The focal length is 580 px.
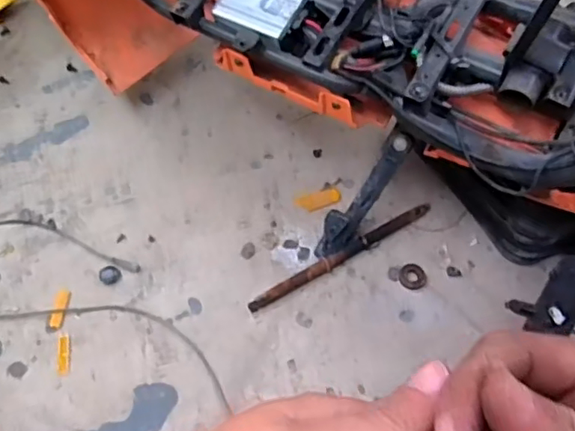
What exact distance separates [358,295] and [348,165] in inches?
7.86

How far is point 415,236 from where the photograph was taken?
0.79 meters

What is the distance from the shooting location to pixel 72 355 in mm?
678

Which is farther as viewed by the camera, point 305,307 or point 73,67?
point 73,67

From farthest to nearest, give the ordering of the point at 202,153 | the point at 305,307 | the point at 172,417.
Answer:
the point at 202,153, the point at 305,307, the point at 172,417

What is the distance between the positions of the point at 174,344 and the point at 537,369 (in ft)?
1.85

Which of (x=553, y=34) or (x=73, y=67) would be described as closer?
(x=553, y=34)

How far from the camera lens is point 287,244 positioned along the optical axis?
769 mm

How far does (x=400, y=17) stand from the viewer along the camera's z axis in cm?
66.4

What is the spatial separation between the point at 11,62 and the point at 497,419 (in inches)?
36.81

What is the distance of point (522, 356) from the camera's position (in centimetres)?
18.1

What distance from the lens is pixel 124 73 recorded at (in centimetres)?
83.0

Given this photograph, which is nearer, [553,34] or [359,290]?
[553,34]

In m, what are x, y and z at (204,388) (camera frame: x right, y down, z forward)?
(-0.096, 0.202, 0.669)

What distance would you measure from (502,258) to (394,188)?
174 mm

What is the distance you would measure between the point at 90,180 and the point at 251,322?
1.002ft

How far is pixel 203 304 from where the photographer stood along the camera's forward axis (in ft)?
2.36

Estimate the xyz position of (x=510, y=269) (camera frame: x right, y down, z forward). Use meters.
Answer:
(0.300, 0.072, 0.775)

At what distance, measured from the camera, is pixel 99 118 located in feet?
2.81

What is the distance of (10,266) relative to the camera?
28.72 inches

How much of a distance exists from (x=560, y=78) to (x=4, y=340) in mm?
676

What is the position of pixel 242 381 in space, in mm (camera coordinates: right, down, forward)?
(-52, 194, 674)

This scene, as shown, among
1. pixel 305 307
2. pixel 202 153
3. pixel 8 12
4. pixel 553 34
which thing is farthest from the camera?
pixel 8 12
